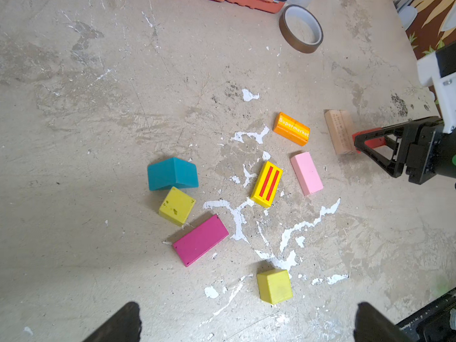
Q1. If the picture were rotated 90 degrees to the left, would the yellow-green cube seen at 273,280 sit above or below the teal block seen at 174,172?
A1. Above

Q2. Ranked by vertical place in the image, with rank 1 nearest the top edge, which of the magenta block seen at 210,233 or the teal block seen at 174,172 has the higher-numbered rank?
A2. The magenta block

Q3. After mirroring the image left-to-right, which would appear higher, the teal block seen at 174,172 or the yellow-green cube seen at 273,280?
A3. The teal block

